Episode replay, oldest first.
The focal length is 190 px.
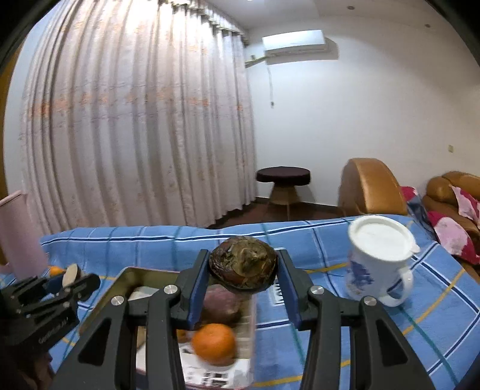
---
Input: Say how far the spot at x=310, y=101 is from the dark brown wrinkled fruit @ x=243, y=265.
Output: About 240.2 cm
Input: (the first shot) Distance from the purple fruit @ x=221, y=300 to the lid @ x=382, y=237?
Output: About 21.3 cm
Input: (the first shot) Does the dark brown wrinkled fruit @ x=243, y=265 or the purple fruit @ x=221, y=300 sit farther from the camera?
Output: The purple fruit
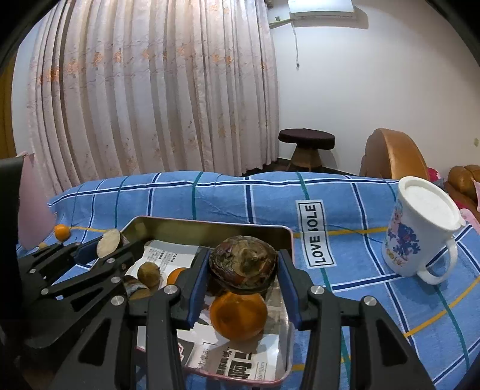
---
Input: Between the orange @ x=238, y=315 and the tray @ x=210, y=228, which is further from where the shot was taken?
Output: The tray
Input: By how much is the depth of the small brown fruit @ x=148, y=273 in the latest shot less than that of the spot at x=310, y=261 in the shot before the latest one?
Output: 9.3 cm
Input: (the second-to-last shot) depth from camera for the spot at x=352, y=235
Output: About 19.4 cm
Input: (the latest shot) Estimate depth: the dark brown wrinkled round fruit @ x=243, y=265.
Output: About 10.1 cm
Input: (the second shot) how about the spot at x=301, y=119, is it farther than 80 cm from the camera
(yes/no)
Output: Yes
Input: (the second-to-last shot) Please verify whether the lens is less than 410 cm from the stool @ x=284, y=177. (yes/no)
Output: Yes
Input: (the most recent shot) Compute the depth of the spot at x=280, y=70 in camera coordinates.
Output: About 182.7 cm
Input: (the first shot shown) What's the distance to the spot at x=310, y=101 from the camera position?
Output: About 190.8 cm
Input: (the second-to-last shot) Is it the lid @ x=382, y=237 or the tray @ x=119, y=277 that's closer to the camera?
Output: The lid
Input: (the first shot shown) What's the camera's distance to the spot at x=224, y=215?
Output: About 209.8 cm
